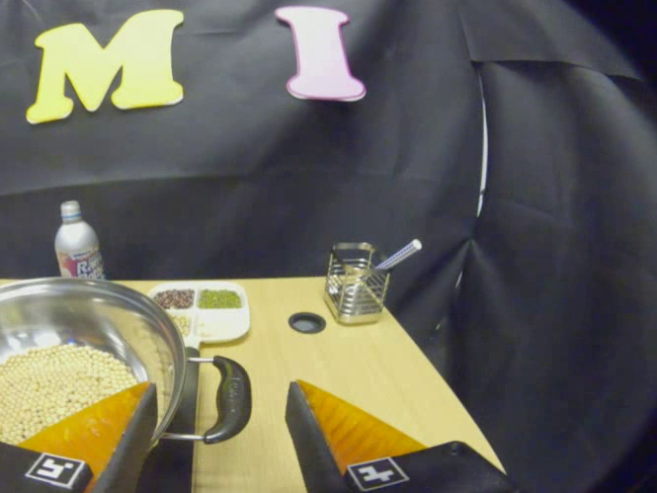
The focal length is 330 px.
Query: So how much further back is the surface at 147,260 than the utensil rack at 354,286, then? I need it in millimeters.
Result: roughly 164 mm
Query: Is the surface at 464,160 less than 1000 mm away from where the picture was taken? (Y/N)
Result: Y
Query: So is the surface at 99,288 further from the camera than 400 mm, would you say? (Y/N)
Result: N
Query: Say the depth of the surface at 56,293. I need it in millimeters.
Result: roughly 229 mm
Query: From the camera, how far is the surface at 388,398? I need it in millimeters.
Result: roughly 311 mm
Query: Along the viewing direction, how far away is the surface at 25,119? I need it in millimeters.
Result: roughly 382 mm
